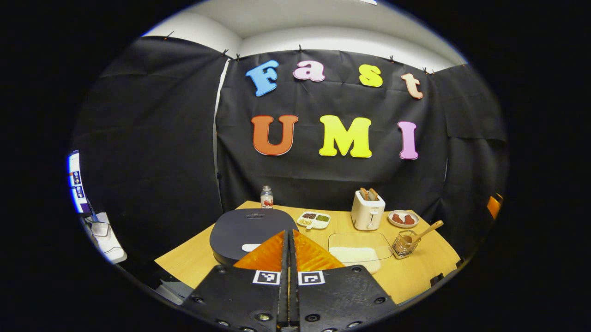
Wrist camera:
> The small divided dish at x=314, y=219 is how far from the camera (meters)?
~0.688 m
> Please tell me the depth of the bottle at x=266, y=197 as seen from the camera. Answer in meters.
~0.679 m
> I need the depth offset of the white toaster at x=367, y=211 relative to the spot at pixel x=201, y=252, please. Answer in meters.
~0.182 m
